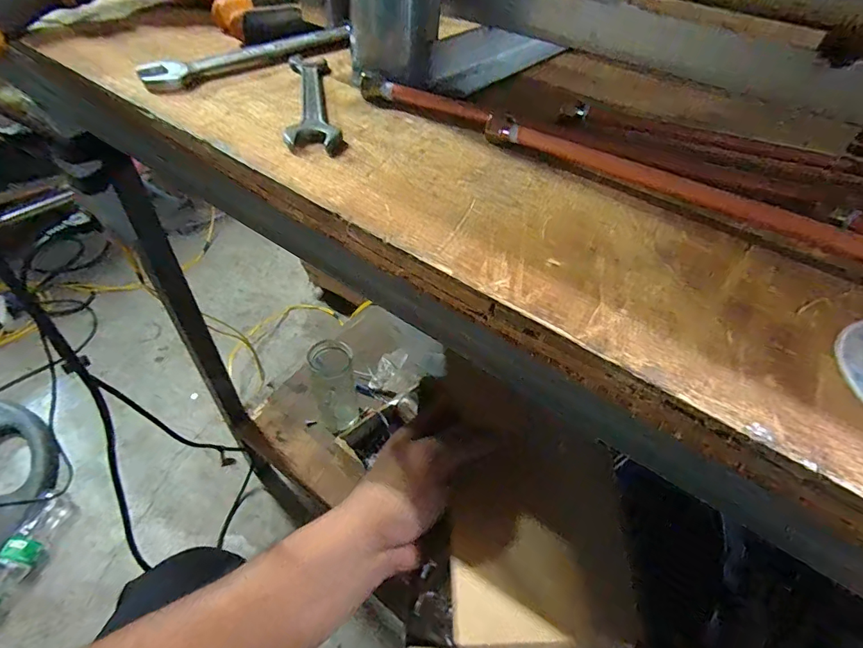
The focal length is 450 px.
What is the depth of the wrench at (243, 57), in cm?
29.2
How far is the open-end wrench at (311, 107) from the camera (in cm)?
25.5
